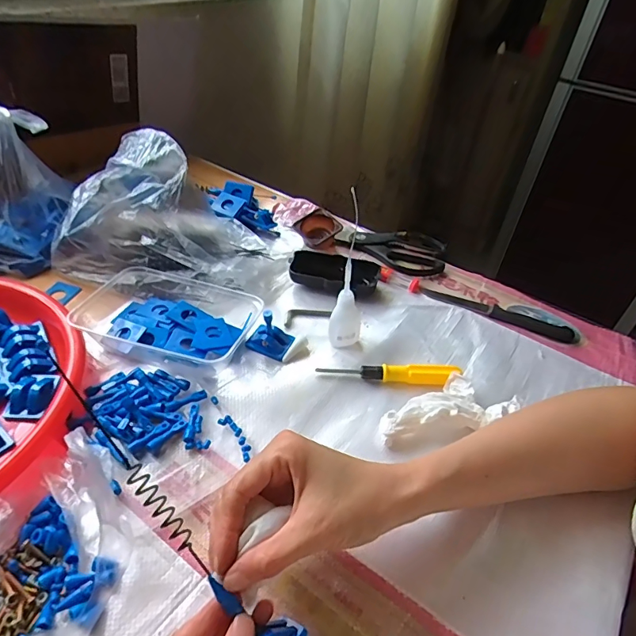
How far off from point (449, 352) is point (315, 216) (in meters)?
0.276

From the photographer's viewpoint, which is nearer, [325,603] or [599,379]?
[325,603]

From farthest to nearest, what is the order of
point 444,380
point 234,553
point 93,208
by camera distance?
point 93,208 → point 444,380 → point 234,553

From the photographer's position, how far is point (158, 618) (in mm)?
292

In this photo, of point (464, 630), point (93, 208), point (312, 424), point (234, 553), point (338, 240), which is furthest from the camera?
point (338, 240)

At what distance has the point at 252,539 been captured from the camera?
0.868 feet

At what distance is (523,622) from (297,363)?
277mm

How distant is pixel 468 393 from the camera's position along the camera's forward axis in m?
0.430

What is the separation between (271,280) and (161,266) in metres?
0.130

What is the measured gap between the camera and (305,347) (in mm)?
478

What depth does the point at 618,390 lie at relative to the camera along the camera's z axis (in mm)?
378

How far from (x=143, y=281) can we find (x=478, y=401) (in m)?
0.380

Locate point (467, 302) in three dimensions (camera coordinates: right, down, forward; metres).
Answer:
(0.187, -0.020, 0.565)

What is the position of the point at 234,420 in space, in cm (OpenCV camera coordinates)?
(-7.5, 9.3, 40.5)

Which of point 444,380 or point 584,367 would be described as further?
point 584,367

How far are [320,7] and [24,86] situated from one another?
24.83 inches

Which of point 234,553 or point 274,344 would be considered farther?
point 274,344

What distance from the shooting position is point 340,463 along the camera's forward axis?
0.293 meters

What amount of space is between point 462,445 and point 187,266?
13.77 inches

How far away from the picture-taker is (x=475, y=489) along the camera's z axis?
317 mm

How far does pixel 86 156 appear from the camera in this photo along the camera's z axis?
30.66 inches

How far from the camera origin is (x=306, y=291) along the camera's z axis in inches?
21.73

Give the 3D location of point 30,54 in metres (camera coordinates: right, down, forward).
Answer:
(-0.394, -0.362, 0.618)
